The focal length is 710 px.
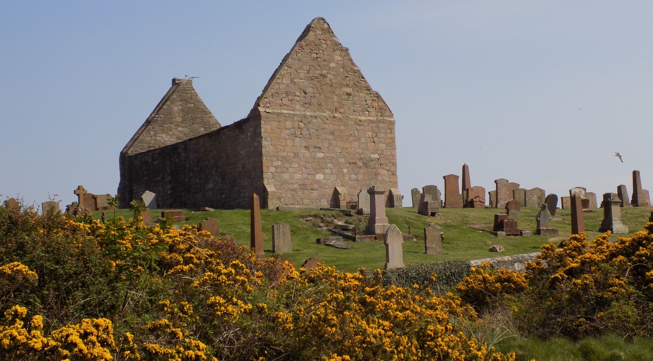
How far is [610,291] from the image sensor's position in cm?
1027

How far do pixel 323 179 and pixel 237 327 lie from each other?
18576 millimetres

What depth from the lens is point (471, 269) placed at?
1239cm

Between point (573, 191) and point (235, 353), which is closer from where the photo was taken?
point (235, 353)

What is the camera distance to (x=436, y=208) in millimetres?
24719

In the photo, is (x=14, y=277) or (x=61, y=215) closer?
(x=14, y=277)

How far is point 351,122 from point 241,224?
8.22 meters

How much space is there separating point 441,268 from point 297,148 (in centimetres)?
1386

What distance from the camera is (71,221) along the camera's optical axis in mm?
9633

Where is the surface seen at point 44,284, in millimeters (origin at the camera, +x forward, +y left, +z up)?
(8062, 3214, -1187)

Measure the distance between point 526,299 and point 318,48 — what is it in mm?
18331

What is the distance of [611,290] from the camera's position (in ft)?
33.8

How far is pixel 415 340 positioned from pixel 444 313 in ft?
2.93

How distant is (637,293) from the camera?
1025cm

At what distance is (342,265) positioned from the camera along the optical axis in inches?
580

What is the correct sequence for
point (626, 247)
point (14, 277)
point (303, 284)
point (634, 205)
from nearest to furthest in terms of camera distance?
point (14, 277) < point (303, 284) < point (626, 247) < point (634, 205)

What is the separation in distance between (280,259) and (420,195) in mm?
12656

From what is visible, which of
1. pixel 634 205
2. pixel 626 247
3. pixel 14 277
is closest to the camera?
pixel 14 277

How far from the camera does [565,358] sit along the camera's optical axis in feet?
29.7

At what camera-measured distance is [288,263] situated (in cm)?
1123

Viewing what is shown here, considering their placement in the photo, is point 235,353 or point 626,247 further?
point 626,247

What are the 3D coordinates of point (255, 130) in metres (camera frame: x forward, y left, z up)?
(26.08, 2.60, 1.84)

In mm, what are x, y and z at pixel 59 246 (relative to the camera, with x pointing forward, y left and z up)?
(8328, 3148, -775)
